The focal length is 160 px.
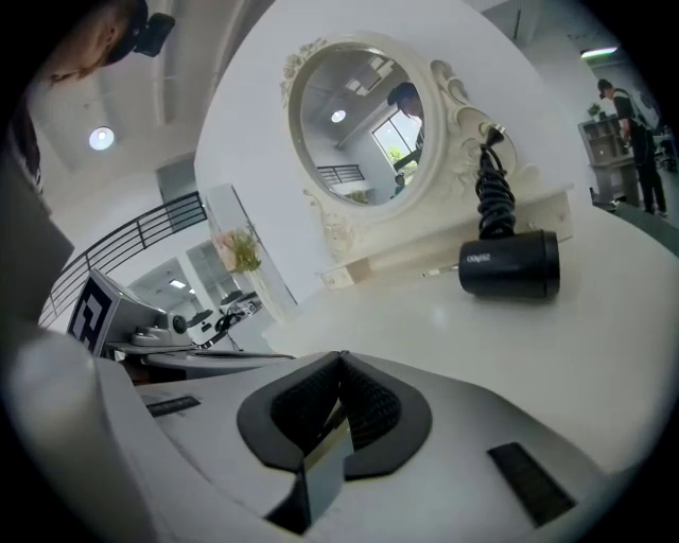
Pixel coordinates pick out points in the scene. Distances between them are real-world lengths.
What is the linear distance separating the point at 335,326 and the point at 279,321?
0.26 metres

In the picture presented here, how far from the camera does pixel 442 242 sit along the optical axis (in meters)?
0.30

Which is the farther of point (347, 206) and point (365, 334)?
point (347, 206)

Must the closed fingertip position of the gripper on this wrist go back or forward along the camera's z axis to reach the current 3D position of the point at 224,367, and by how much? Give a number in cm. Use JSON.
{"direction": "back", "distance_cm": 3.2}

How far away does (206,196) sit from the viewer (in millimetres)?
1047

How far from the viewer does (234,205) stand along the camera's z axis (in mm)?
1189

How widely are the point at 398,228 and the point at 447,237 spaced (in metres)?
0.18

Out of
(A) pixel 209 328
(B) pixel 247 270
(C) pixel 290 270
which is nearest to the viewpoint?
(B) pixel 247 270

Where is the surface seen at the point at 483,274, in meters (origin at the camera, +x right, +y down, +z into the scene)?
(0.159, 0.004, 0.143)

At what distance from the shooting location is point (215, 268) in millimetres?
2976

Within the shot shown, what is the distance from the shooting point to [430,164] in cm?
29.8

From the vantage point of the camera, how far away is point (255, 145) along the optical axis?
0.70 meters

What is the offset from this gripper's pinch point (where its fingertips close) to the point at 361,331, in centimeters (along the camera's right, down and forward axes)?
(4.6, 5.6, 16.9)

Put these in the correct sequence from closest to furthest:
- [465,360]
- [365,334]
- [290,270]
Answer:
[465,360] → [365,334] → [290,270]

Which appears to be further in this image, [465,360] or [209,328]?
[209,328]

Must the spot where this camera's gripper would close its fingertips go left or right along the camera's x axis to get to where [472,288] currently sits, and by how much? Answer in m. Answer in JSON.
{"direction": "right", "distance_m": 0.169}

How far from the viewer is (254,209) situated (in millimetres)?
1062

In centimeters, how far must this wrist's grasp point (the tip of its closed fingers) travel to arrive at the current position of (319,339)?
23.7

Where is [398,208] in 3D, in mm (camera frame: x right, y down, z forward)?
(161, -171, 407)

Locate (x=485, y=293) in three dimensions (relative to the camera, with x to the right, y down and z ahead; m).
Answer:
(0.174, 0.027, 0.151)

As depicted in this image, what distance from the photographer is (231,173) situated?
1.05 metres

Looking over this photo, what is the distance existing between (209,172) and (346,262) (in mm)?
2278

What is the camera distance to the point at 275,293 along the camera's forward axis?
0.50 m

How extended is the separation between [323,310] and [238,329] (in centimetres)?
104.4

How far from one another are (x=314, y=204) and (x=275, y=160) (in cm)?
34.3

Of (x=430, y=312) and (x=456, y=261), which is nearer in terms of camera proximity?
(x=430, y=312)

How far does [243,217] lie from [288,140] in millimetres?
936
